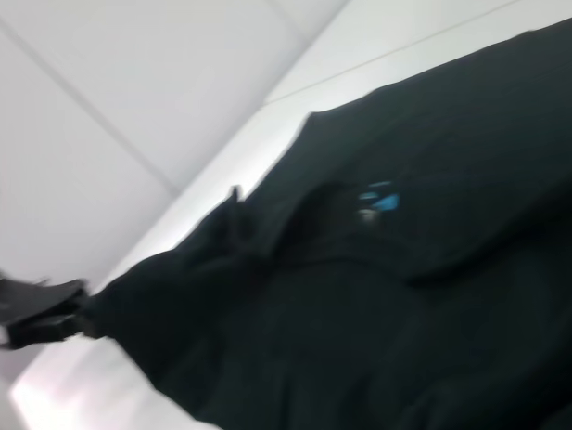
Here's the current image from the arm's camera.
| the spot at pixel (x=346, y=162) distance from viewpoint (cm) | 50.9 |
| the spot at pixel (x=158, y=191) distance from viewpoint (cm) | 96.7 |
| the spot at pixel (x=147, y=12) distance from viewpoint (cm) | 95.0 |
| the spot at pixel (x=338, y=117) distance from viewpoint (cm) | 59.6 |
| the spot at pixel (x=260, y=384) distance from viewpoint (cm) | 35.9 |
